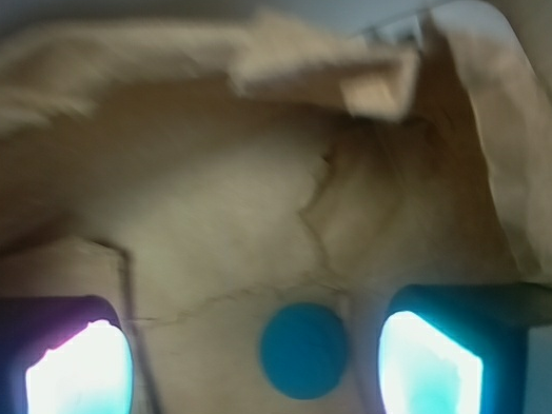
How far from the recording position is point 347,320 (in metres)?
0.174

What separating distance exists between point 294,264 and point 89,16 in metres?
0.137

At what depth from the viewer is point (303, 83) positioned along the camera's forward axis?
0.210ft

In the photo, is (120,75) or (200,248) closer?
(120,75)

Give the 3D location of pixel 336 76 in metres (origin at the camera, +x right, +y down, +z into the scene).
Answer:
(0.011, -0.023, 0.061)

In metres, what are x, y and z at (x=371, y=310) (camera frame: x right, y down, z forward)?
(0.047, 0.051, 0.175)

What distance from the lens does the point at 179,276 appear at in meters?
0.177

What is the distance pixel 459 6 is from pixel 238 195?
15.6cm

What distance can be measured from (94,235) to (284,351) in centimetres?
11.2

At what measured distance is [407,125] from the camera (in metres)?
0.160

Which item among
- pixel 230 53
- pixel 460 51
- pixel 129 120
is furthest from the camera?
pixel 129 120

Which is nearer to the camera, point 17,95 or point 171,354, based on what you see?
point 17,95

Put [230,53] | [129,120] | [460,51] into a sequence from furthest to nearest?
[129,120]
[230,53]
[460,51]

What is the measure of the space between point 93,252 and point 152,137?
0.066 metres

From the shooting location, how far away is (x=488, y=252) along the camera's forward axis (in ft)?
0.520

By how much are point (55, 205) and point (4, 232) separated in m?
0.032

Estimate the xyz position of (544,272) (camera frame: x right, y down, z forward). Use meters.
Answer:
(0.049, 0.012, 0.064)

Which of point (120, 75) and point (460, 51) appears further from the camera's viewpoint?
point (120, 75)

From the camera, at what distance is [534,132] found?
58 mm

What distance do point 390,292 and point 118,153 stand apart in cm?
15.0

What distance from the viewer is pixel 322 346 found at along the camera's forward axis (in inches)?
5.92

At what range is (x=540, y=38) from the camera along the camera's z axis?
6.51 inches

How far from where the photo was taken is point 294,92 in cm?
6.7
